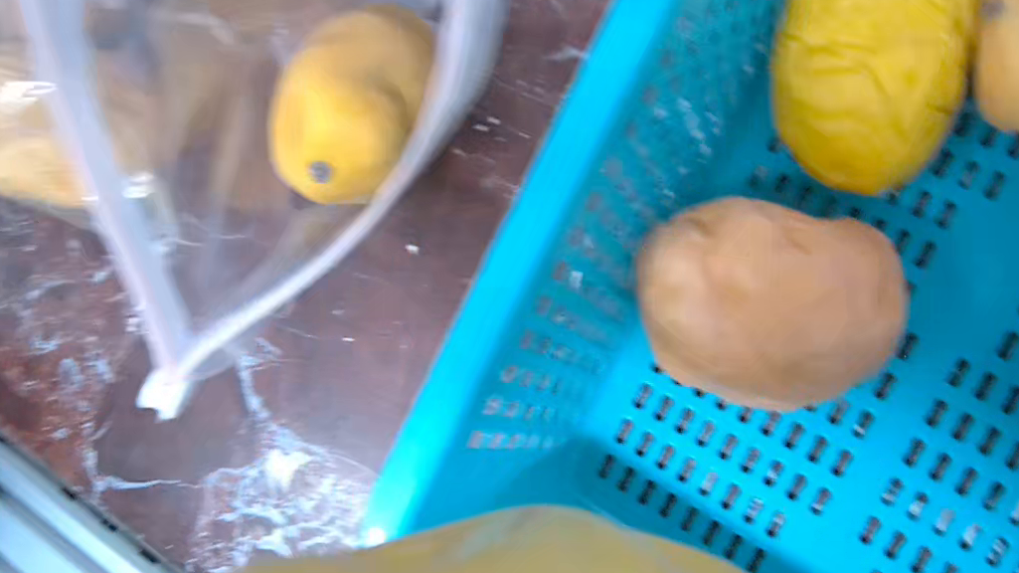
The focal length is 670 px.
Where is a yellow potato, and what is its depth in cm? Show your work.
Pixel: (769, 292)
Edges: (638, 279), (901, 334)
Apparent size = √((901 − 638)² + (334 − 279)²) = 269 px
Physical size ≈ 8.1 cm
Distance from the camera = focal length × physical size / apparent size = 670 × 8.1 / 269 = 20.2 cm
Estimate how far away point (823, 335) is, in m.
0.203
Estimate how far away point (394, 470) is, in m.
0.185
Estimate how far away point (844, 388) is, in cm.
21.4
